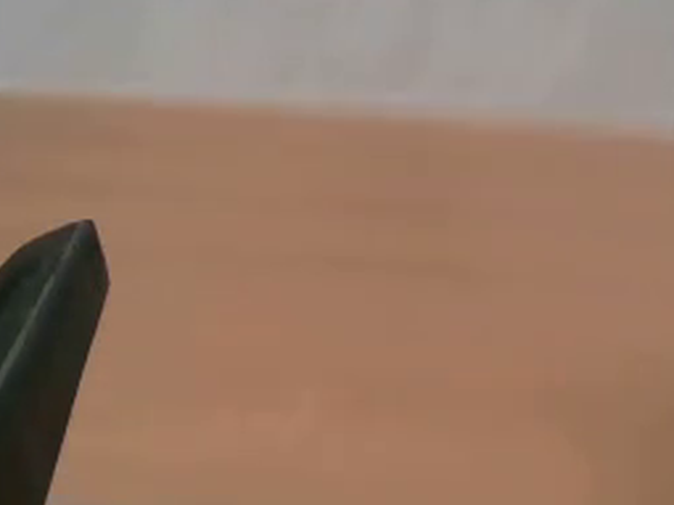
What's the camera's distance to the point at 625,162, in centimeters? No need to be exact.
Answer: 79 cm.
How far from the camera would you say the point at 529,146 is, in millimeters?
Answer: 820 mm.
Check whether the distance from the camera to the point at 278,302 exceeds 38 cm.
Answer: Yep.
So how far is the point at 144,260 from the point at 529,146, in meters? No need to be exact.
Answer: 0.39 m.
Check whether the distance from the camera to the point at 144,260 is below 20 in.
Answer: Nope.
